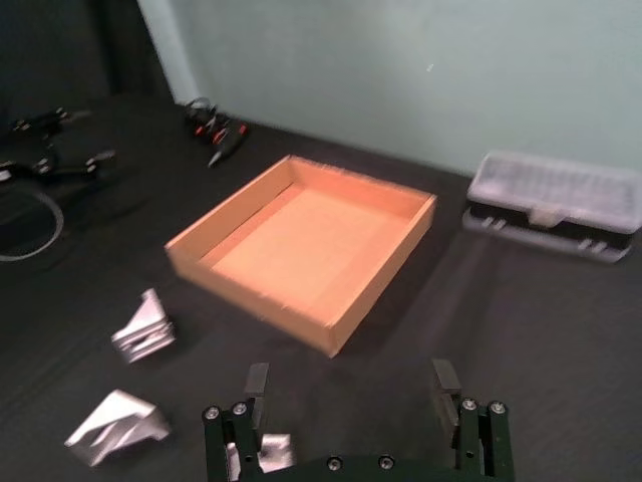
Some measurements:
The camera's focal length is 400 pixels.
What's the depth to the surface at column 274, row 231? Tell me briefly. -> The camera is separated from the surface at column 274, row 231 by 18.1 in.
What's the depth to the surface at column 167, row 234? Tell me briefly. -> The camera is separated from the surface at column 167, row 234 by 18.7 in.
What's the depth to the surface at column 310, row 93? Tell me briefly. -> The camera is separated from the surface at column 310, row 93 by 37.4 in.
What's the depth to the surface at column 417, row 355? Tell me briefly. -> The camera is separated from the surface at column 417, row 355 by 12.9 in.
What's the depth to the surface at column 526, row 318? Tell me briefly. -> The camera is separated from the surface at column 526, row 318 by 13.7 in.
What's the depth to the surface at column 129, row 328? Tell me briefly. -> The camera is separated from the surface at column 129, row 328 by 12.8 in.
